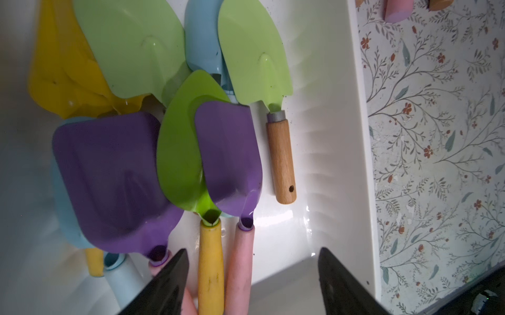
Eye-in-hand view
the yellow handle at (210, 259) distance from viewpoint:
14.3cm
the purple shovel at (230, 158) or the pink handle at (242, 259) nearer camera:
The purple shovel
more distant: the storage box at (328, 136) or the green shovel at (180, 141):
The storage box
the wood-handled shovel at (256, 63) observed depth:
15.3cm
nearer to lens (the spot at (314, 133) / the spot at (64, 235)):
The spot at (64, 235)
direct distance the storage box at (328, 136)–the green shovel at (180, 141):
12.9cm
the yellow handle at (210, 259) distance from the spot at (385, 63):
29.0cm
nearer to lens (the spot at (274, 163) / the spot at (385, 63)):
The spot at (274, 163)
